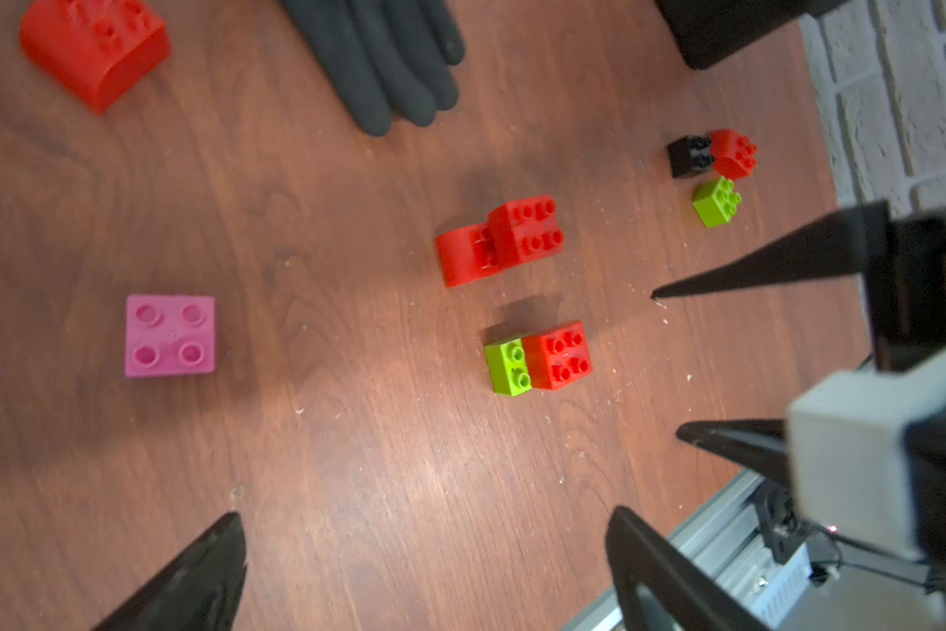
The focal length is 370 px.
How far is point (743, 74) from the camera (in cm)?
44.2
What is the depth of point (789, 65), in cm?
50.2
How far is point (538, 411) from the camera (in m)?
0.264
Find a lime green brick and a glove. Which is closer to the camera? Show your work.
Lime green brick: at (717, 201), depth ~ 35.6 cm
Glove: at (377, 25), depth ~ 20.5 cm
Compare the depths: 20.5 < 35.6
Answer: glove
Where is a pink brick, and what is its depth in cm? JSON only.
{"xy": [169, 340], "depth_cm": 15.8}
